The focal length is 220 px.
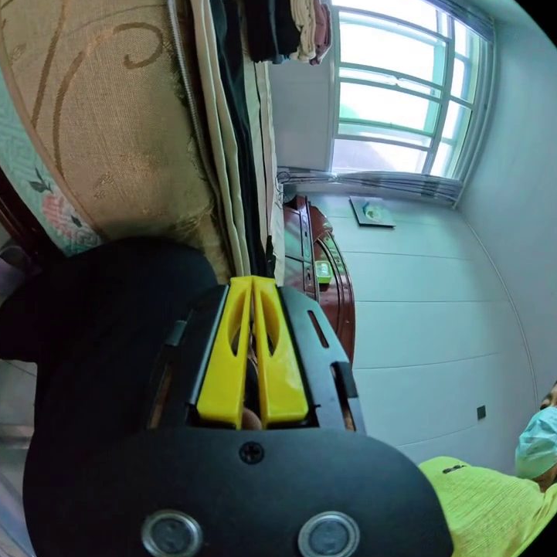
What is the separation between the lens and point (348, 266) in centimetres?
255.2

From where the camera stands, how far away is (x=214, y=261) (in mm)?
384

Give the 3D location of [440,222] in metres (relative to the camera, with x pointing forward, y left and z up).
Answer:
(3.055, -2.744, 0.939)

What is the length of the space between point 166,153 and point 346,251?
2.690 m

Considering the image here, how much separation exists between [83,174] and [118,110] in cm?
9.7

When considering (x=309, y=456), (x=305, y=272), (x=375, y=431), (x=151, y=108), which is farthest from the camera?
(x=305, y=272)

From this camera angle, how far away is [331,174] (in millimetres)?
3207

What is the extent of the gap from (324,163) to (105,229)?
3.422 metres

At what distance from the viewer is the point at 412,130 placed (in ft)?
8.522

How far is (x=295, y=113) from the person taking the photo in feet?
7.937

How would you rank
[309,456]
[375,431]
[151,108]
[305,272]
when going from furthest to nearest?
[305,272], [375,431], [151,108], [309,456]

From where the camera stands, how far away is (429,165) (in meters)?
2.899

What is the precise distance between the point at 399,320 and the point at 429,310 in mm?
456

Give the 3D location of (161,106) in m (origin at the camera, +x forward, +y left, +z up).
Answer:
(0.175, 0.124, 0.196)

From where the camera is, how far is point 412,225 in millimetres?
2983

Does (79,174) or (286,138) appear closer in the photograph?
(79,174)

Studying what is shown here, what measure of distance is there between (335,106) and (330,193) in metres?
1.417

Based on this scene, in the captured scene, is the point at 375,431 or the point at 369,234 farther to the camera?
the point at 369,234

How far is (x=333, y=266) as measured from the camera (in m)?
2.446

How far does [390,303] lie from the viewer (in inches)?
88.32

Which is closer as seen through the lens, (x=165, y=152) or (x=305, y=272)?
(x=165, y=152)

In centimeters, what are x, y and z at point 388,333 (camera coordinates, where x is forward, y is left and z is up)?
(203.7, -113.4, -54.2)

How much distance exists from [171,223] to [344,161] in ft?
11.713
